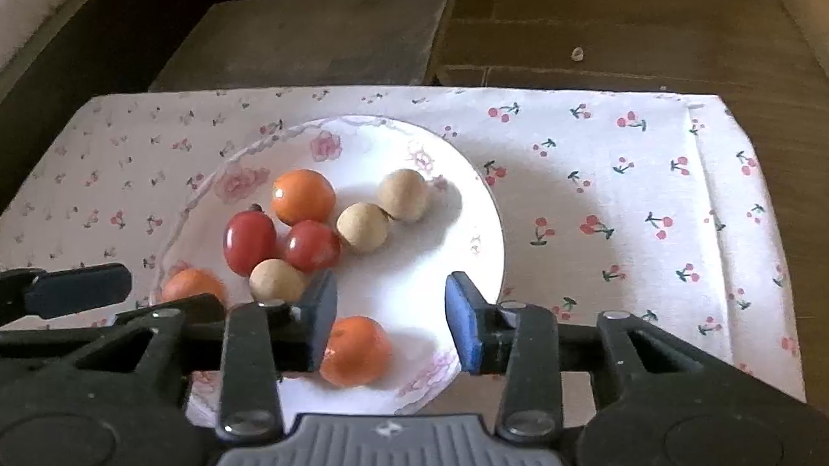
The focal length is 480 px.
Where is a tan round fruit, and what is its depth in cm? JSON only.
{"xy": [364, 227], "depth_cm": 24.0}
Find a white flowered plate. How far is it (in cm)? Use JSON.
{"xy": [396, 284], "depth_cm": 23.9}
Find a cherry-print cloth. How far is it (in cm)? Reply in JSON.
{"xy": [635, 200], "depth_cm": 24.2}
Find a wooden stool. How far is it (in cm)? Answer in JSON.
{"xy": [343, 36], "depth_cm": 41.4}
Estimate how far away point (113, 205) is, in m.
0.330
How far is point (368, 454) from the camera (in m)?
0.051
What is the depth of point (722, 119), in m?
0.254
